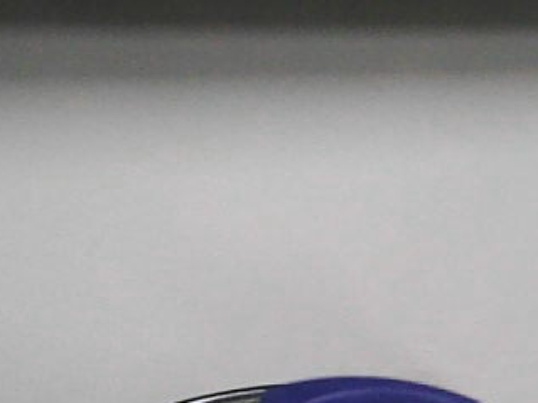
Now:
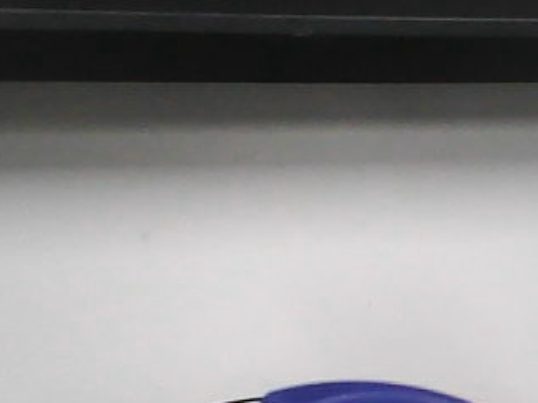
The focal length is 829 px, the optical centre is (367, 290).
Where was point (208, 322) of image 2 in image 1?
out of view
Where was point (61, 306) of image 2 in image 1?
out of view
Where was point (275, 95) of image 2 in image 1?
out of view
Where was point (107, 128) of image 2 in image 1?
out of view
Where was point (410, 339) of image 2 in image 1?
[155, 280]
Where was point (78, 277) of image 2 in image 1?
out of view
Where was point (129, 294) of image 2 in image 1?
out of view
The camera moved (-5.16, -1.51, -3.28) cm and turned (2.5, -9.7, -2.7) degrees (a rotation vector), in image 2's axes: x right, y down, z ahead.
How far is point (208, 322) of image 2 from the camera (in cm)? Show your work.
Match in image 1: out of view, so can't triangulate
Estimated depth ~ 38.2 cm
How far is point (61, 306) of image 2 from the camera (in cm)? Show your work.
Match in image 1: out of view, so can't triangulate
Estimated depth ~ 36.4 cm
